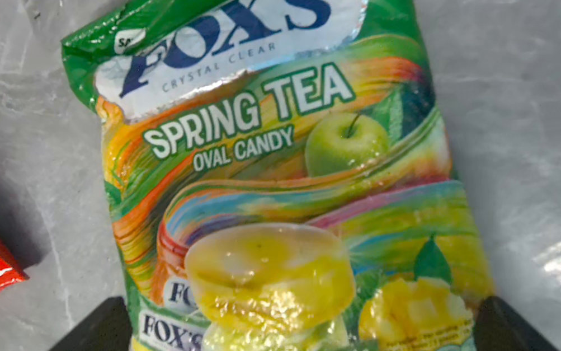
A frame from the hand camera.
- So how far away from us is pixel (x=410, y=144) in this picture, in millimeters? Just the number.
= 105
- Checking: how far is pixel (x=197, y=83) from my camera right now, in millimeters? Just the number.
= 117
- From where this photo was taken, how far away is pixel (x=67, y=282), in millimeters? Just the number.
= 190
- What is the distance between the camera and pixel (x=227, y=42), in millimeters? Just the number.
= 113
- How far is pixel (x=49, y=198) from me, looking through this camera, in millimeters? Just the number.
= 185
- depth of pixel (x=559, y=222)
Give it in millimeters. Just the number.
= 119
